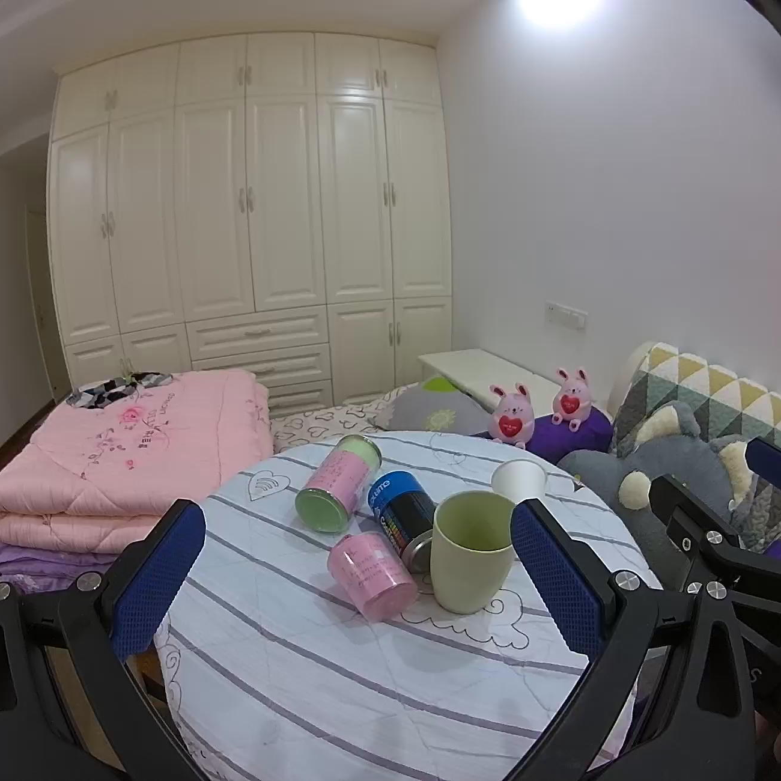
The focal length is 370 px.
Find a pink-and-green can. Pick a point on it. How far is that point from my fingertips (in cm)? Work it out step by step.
Where the fingertips would meet: pixel (354, 491), depth ≈ 13.1 cm
Pink-and-green can: pixel (338, 484), depth ≈ 40.9 cm
Forward = object depth − fingertip depth = 40.9 − 13.1 = 27.8 cm
Right of the fingertips ≈ -1.8 cm
Down from the fingertips ≈ 6.5 cm
Total distance = √(forward² + right² + down²) = √(27.8² + (-1.8)² + 6.5²) = 28.6 cm
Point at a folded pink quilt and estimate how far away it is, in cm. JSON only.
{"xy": [136, 463], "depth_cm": 84.1}
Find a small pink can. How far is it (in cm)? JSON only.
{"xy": [371, 574], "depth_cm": 29.1}
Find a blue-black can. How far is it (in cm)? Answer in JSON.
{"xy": [403, 511], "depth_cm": 36.5}
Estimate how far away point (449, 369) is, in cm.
169.2
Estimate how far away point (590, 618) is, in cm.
5.9
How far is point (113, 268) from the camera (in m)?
1.608
